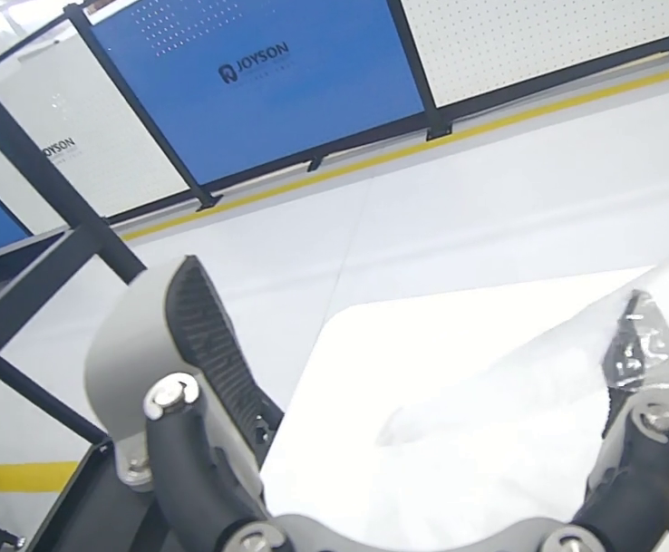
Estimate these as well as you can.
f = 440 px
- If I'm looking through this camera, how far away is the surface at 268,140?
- The camera is separated from the surface at 268,140 by 2342 mm.
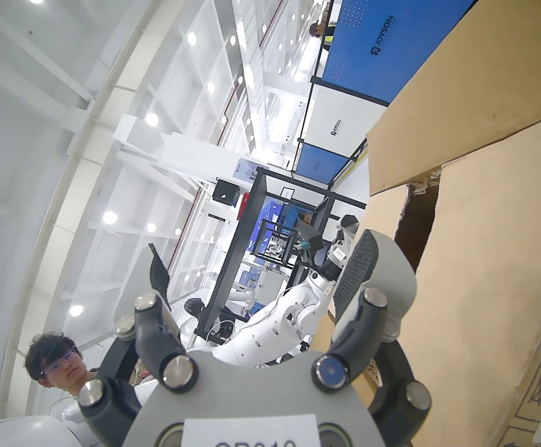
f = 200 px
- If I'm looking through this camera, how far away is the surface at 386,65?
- The camera is separated from the surface at 386,65 by 1903 mm.
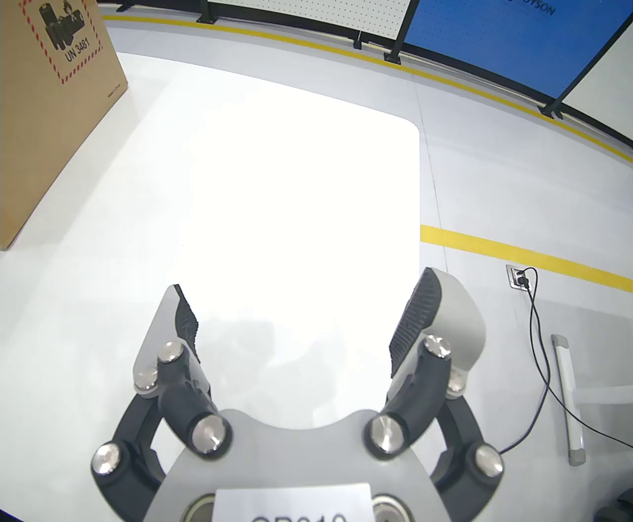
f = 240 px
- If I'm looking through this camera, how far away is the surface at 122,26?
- The camera is separated from the surface at 122,26 by 1544 mm.
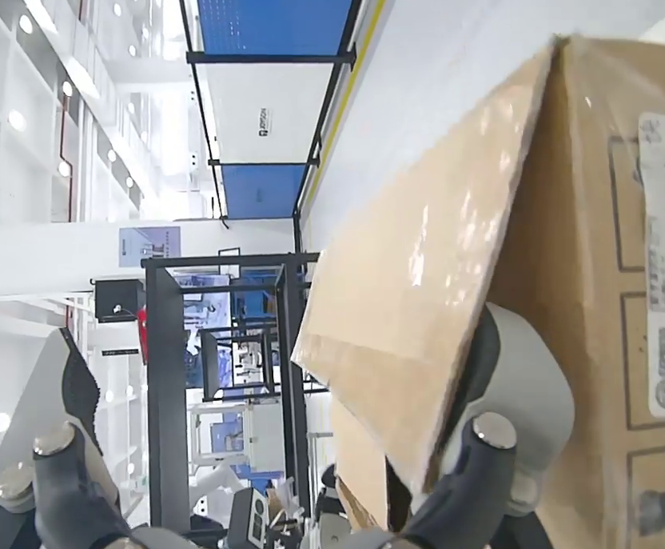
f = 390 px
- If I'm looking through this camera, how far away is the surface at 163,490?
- The camera is separated from the surface at 163,490 by 764 mm.
